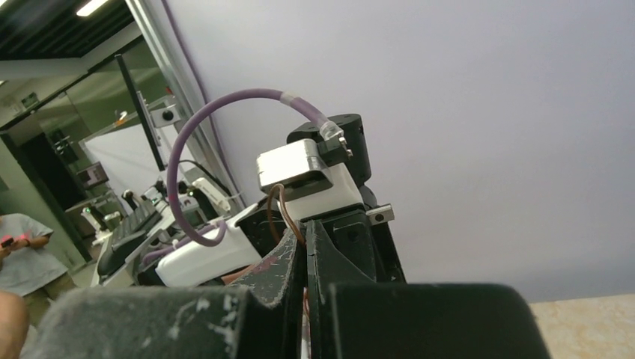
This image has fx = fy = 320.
Please identify which of point (239, 231) and point (38, 60) is nearest the camera. Return JSON.
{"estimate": "point (239, 231)"}
Please tell me whether point (523, 48) or point (94, 97) is farther from the camera. Return JSON.
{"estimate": "point (94, 97)"}
Range to point (99, 84) in inches? Return JSON.
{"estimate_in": 156.0}
